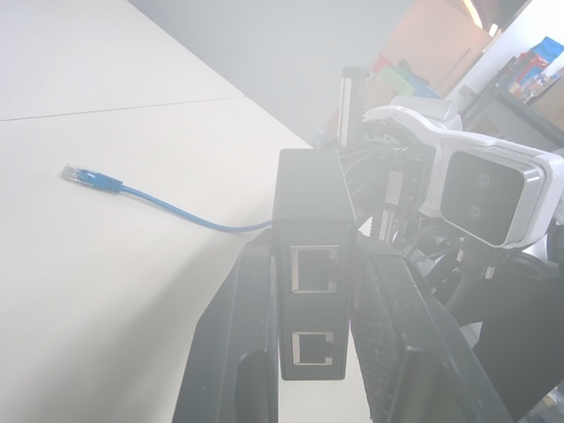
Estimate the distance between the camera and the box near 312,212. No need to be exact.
83 mm.
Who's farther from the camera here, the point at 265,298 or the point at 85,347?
The point at 85,347.
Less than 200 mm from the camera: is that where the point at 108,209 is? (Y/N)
N.
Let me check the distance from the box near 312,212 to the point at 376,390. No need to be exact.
40 mm.
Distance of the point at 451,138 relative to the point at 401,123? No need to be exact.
29 mm.
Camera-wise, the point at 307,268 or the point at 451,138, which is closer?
The point at 307,268.
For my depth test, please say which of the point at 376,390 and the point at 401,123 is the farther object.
The point at 401,123.
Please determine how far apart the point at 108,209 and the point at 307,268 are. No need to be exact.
209 mm.
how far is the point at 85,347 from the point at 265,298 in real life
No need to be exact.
152 mm.
